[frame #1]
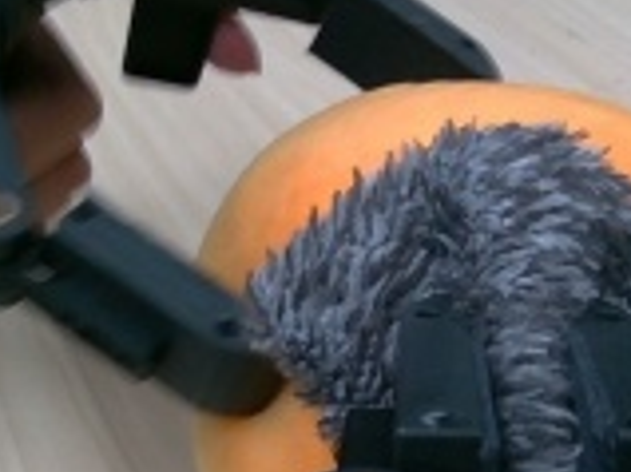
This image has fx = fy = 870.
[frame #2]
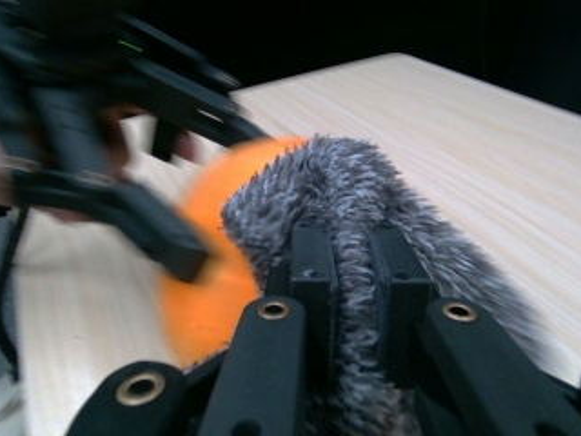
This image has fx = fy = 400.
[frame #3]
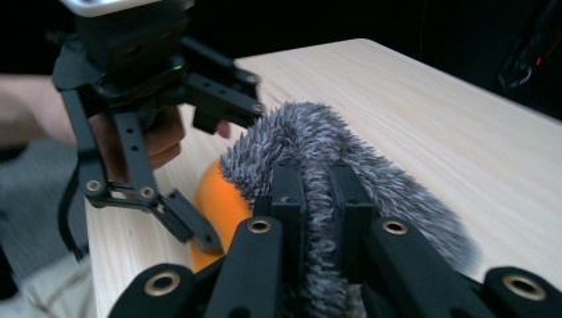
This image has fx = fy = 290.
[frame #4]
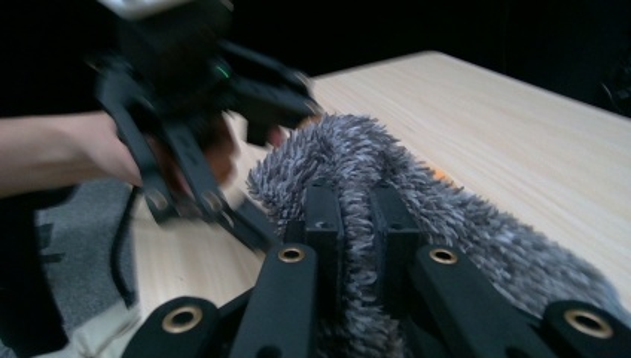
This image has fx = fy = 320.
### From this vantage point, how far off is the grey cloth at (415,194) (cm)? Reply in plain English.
Roughly 11.3 cm.

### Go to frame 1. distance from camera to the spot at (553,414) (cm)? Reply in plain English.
I'd say 8.4 cm.

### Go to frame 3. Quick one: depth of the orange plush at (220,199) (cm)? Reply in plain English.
11.5 cm or so.

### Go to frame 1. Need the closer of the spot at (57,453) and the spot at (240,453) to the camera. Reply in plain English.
The spot at (240,453).

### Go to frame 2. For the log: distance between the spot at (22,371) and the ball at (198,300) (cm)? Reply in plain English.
Approximately 19.3 cm.

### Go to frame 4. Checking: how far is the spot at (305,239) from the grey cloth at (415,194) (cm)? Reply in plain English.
The distance is about 5.4 cm.

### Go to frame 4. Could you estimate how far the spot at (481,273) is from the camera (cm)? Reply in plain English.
The camera is 6.2 cm from the spot at (481,273).

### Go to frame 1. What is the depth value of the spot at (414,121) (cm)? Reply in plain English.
15.9 cm or so.

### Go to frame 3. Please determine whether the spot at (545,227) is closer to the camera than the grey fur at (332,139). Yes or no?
no

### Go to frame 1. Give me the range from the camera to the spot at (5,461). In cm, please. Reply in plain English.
It's roughly 24.4 cm from the lens.

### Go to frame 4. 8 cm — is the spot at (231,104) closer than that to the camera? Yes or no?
no

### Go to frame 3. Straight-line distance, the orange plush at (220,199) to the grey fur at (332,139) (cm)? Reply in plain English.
The distance is about 5.0 cm.

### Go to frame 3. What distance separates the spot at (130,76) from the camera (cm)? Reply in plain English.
Around 14.6 cm.

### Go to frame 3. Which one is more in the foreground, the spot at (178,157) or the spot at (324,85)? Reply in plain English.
The spot at (178,157) is nearer the lens.

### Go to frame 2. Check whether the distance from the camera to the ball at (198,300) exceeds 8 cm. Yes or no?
yes

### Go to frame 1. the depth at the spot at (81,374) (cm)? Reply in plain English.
I'd say 26.7 cm.

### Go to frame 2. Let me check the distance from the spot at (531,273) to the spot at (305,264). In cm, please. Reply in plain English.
It comes to 26.2 cm.

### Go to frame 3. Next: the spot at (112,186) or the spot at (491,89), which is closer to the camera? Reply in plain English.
That's the spot at (112,186).

